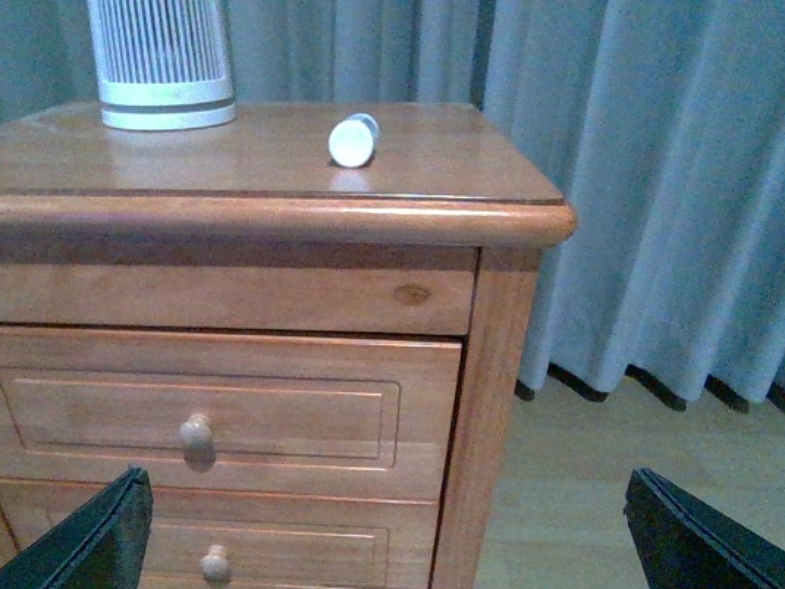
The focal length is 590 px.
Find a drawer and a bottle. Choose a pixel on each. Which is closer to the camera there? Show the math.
Drawer: pixel (198, 412), depth ~ 43.0 cm
Bottle: pixel (354, 138), depth ~ 37.7 cm
Comparison: 37.7 < 43.0
Closer to the camera: bottle
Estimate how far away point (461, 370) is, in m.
0.402
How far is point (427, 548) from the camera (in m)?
0.496
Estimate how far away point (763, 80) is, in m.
0.750
